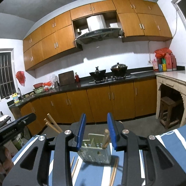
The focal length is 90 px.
depth reading for point (148, 28) (feet) = 3.5
the holder at (95, 150) vs point (97, 164) closest = holder at (95, 150)
further back: point (114, 74) or point (93, 159) = point (114, 74)
camera range to point (50, 55) (feet) = 5.3
the holder at (95, 150) ↔ point (128, 48) distance (feet) = 6.4
